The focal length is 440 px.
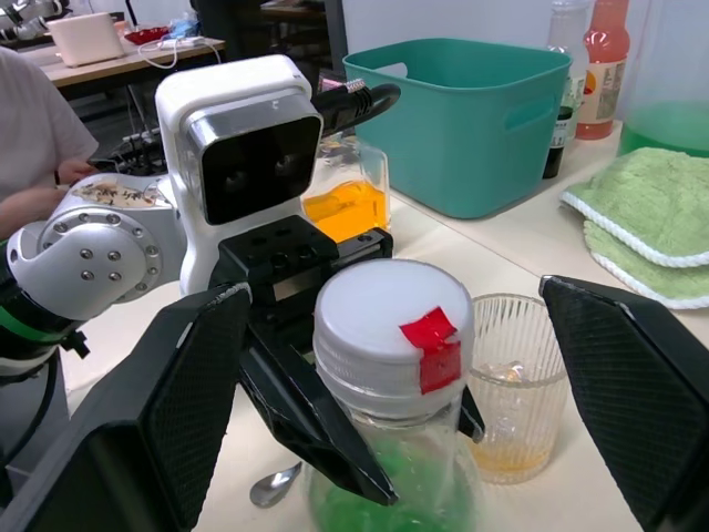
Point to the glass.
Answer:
[512, 381]

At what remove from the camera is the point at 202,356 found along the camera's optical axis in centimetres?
7.3

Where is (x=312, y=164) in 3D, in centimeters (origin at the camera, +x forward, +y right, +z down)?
(15.7, -1.5, -3.5)

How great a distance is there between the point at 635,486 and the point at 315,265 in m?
0.12

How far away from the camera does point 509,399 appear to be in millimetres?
210

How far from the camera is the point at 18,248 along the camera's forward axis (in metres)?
0.21

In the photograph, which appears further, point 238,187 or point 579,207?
point 579,207

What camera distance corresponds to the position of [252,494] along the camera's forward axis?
10.27 inches

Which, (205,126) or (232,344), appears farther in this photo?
(205,126)

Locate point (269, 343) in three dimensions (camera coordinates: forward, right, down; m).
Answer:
(0.140, -0.027, 0.026)

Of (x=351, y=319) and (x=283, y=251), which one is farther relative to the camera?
(x=283, y=251)

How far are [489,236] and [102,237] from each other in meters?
0.38

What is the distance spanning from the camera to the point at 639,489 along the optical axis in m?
0.07

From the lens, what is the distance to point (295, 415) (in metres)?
0.11

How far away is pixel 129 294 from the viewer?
228mm

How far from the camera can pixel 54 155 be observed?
3.169 feet

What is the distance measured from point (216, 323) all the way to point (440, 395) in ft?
0.16

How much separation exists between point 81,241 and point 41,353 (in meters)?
0.09
